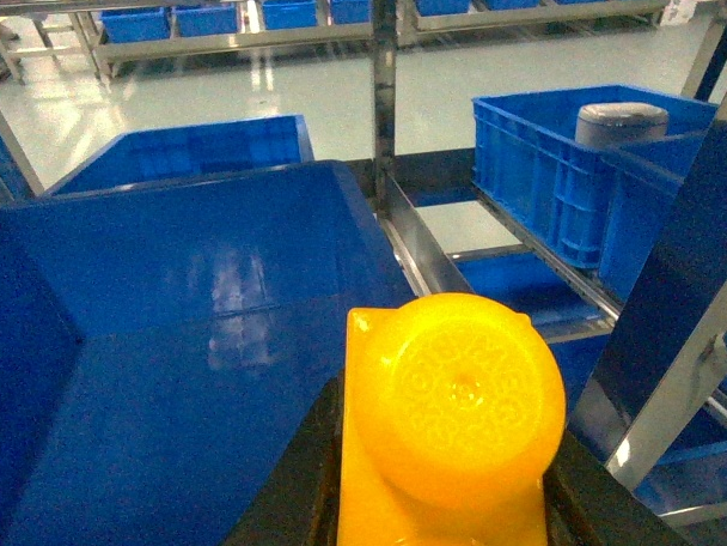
[INFO] the spot at x=564, y=152 depth (from camera): 627 millimeters
[INFO] camera-to-orange-yellow block seen at x=451, y=410 distance: 63 millimeters
[INFO] relative depth the spot at x=84, y=408 wrt the spot at x=621, y=508: 409 millimeters
